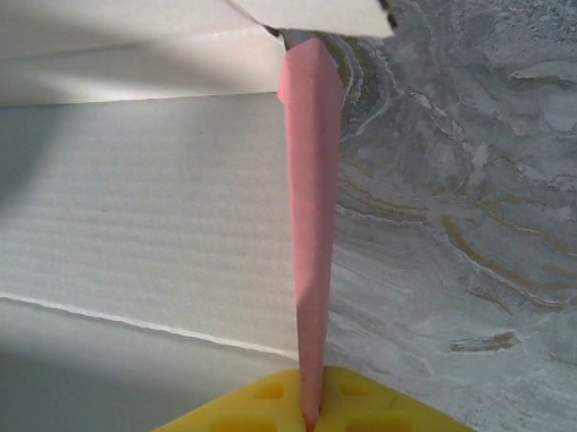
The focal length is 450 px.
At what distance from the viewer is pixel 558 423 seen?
0.496 ft

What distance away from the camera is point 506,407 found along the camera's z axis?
6.20 inches

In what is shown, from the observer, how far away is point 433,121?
17.6 cm

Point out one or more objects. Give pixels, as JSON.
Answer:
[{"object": "white panels", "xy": [111, 214]}]

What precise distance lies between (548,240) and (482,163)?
3.7 centimetres

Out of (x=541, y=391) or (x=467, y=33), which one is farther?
(x=467, y=33)

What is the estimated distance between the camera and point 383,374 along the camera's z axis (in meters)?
0.174

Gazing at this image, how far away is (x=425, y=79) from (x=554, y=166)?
6.0 centimetres

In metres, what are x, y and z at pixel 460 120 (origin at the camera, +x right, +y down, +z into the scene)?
(0.068, -0.038, 0.173)

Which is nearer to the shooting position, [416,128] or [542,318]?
[542,318]

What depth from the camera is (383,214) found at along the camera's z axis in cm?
18.0

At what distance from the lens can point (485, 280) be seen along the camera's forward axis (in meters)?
0.164

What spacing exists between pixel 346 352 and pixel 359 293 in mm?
25

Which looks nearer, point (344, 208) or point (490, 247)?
point (490, 247)

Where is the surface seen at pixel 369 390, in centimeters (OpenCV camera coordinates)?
(1.5, 3.1, 7.8)

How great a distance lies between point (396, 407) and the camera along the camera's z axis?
7.2cm

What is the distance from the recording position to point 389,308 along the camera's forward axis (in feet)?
0.577
